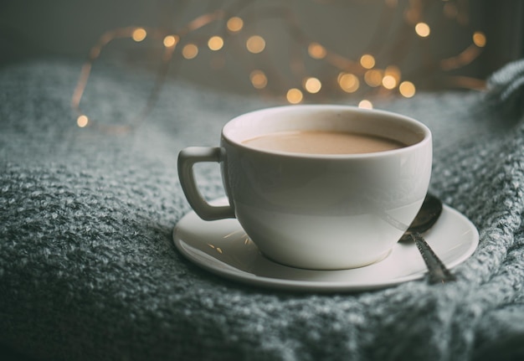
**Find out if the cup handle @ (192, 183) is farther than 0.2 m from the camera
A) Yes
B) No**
A

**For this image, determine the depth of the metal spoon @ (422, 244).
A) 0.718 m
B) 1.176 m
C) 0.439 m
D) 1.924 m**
C

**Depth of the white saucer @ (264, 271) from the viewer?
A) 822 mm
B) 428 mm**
B

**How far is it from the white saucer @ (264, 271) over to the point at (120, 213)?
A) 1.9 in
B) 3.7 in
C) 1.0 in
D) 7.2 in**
B

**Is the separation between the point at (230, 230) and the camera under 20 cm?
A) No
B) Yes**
A

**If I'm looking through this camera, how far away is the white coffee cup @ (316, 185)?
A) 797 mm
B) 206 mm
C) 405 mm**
C

